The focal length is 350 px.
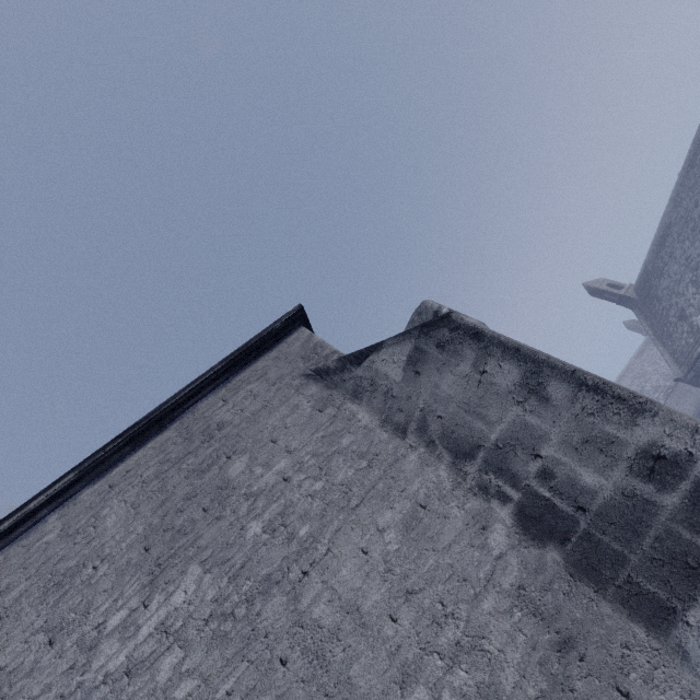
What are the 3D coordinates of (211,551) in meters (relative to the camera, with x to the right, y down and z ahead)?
(-1.35, 1.97, 3.42)

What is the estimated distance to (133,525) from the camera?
12.5 feet

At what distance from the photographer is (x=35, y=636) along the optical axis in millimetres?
3279

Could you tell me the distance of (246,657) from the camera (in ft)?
9.11

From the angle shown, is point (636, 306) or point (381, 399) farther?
point (636, 306)

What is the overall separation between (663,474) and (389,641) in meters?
2.28

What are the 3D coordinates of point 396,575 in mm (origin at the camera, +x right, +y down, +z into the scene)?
(387, 1878, 2910)

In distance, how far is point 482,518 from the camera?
3043 millimetres

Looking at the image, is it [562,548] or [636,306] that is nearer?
[562,548]

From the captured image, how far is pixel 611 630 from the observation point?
94.1 inches

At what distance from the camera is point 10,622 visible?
342 centimetres

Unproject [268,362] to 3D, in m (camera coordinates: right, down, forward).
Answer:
(-1.19, 0.18, 5.11)

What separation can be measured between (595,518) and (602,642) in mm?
767

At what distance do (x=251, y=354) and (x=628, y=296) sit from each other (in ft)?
126

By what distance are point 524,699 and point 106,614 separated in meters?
3.54

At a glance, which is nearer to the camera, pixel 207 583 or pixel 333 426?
pixel 207 583

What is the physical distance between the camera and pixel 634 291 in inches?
1254

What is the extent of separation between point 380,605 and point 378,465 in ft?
3.87

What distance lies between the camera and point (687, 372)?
86.9 feet

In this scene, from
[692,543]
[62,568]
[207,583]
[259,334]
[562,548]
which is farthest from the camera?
[259,334]

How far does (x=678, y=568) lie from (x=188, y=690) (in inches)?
143

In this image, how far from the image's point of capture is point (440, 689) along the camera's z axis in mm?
2395

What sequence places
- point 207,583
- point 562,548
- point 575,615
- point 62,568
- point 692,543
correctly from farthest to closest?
1. point 62,568
2. point 207,583
3. point 562,548
4. point 575,615
5. point 692,543
